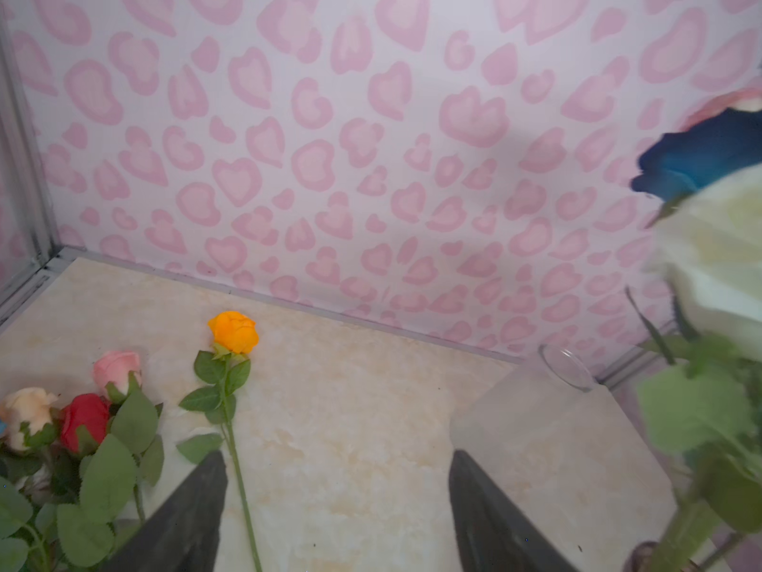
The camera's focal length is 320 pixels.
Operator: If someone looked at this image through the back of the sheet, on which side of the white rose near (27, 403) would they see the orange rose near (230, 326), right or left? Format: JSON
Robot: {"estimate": "left"}
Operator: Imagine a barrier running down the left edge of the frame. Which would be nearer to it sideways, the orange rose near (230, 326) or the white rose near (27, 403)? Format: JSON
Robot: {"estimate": "the white rose"}
